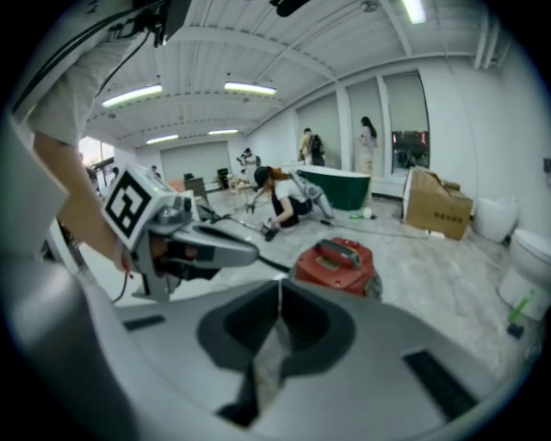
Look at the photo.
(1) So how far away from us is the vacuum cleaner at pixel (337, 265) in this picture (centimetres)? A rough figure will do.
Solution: It's 32 cm away.
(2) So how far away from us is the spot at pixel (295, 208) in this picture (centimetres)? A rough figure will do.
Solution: It's 145 cm away.
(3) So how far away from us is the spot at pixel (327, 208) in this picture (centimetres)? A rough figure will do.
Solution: It's 151 cm away.
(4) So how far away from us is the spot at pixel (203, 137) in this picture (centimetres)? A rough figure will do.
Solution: It's 525 cm away.
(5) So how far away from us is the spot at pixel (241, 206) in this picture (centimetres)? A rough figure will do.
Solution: It's 276 cm away.
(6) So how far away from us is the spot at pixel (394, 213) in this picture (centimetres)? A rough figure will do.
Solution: It's 152 cm away.
